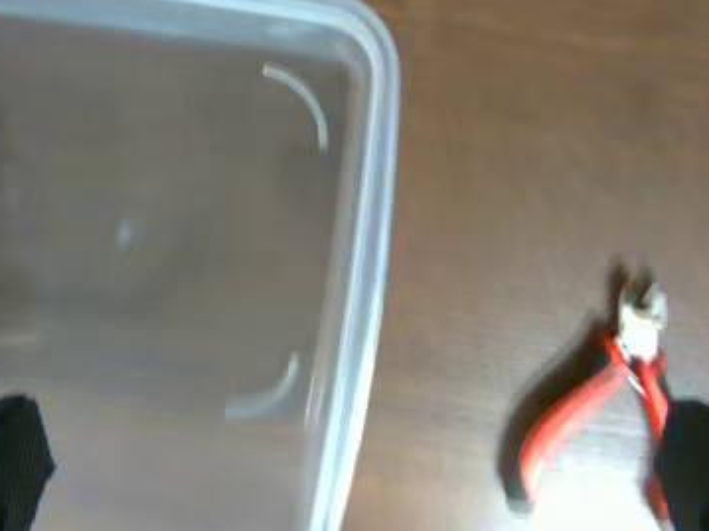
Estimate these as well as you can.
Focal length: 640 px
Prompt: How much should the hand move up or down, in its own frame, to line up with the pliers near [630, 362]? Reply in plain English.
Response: The TCP, moving up or down in the gripper's frame to center on the pliers near [630, 362], needs to go 99 mm down.

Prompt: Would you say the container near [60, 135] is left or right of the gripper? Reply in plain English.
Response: Relative to the gripper, the container near [60, 135] is on the left.

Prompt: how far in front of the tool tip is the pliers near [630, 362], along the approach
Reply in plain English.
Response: Moving straight along its axis, the tool tip reaches the level of the pliers near [630, 362] after 137 mm.

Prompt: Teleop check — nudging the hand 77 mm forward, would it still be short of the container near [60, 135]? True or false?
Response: true

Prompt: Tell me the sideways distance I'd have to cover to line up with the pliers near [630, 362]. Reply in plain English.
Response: The off-center distance of the pliers near [630, 362] from the gripper centerline is 115 mm right.

